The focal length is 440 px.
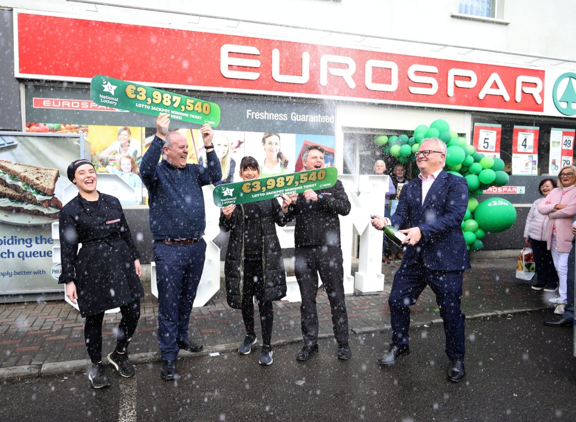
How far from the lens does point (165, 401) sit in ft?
11.2

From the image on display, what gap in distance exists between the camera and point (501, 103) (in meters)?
9.38

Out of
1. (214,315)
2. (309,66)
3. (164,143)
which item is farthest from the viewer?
(309,66)

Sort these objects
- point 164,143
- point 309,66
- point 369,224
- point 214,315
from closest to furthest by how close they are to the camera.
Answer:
point 164,143, point 214,315, point 369,224, point 309,66

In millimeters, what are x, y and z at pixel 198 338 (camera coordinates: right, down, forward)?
(-962, 1373, 4766)

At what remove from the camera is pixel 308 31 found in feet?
26.6

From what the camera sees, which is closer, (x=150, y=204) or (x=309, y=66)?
(x=150, y=204)

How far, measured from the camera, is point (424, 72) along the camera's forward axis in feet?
28.6

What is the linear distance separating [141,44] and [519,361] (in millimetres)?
6735

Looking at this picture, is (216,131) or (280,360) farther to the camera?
(216,131)

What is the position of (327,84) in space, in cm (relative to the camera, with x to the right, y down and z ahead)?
(73, -232, 810)

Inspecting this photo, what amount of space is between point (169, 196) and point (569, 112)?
9867 millimetres

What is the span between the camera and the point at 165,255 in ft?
12.8

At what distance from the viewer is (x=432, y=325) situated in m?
5.25

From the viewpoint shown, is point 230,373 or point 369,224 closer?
point 230,373

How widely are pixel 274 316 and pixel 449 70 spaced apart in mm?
6320

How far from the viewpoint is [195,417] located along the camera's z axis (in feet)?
10.5

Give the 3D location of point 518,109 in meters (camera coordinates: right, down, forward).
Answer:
(4.96, -2.19, 9.52)

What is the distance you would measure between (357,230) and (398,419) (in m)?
3.72

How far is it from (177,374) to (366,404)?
1661 millimetres

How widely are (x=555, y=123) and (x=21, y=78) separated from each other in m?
10.8

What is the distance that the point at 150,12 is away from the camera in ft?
24.1

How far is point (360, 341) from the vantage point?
473cm
